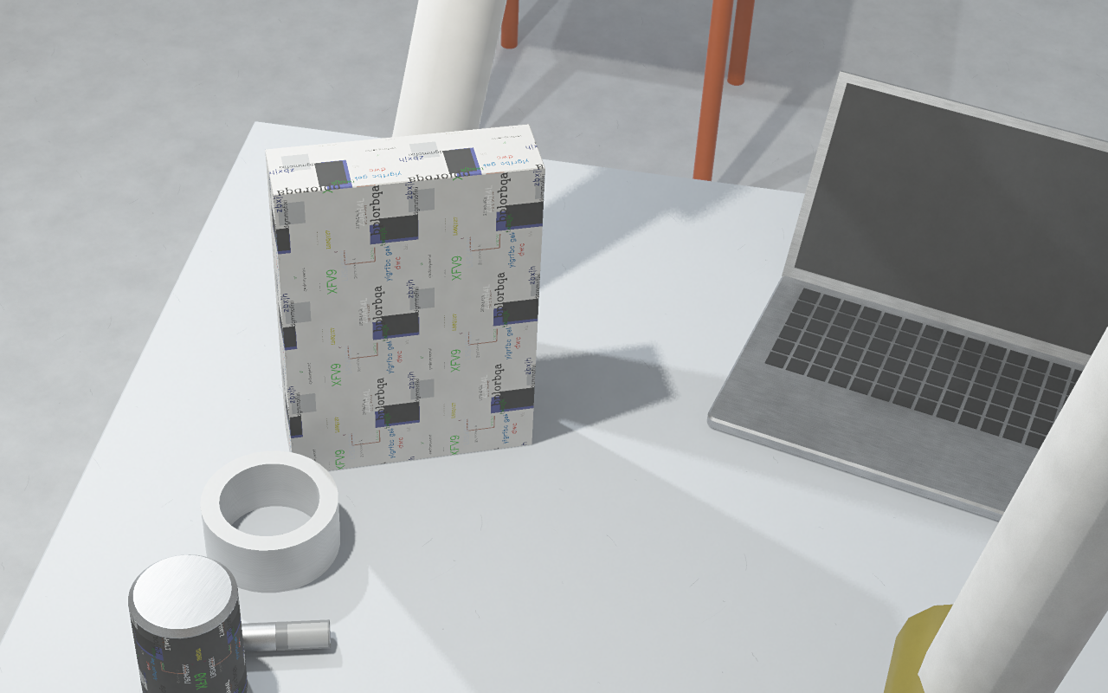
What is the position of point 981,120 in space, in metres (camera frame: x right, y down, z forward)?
(0.374, -0.197, 1.650)

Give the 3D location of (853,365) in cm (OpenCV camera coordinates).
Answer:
(25.9, 1.6, 163.0)

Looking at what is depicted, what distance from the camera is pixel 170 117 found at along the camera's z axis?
9.615 ft

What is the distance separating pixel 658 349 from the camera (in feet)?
5.43

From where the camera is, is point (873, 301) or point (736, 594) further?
point (873, 301)

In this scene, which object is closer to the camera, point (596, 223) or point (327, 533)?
point (327, 533)

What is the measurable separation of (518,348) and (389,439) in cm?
13.2

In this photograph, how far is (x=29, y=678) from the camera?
1360 millimetres

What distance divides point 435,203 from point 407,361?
0.15m

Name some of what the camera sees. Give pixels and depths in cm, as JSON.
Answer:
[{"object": "laptop", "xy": [930, 297], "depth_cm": 167.9}]

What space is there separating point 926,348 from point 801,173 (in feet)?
4.17

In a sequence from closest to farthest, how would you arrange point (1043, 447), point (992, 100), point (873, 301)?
point (1043, 447), point (873, 301), point (992, 100)

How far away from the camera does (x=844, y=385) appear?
1.61 meters

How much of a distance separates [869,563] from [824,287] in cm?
32.1

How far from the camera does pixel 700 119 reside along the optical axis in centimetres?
266.8

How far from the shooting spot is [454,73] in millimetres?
1482

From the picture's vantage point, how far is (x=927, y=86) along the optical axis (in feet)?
10.12

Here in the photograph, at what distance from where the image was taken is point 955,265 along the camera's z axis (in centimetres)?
167.0
